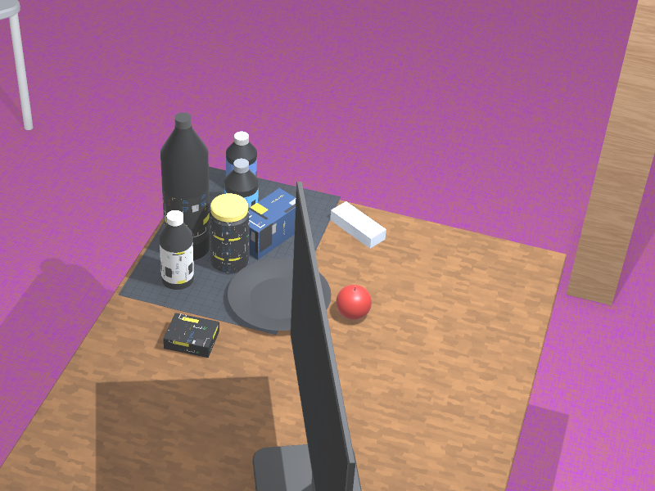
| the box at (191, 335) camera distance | 7.3 ft |
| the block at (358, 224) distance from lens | 8.2 ft |
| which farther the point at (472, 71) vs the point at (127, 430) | The point at (472, 71) |
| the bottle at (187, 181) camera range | 7.5 ft |
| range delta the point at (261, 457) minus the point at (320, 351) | 1.1 ft |
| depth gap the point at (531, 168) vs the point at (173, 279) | 5.6 ft |
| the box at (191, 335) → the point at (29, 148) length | 6.4 ft |
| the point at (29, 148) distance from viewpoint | 13.1 ft |
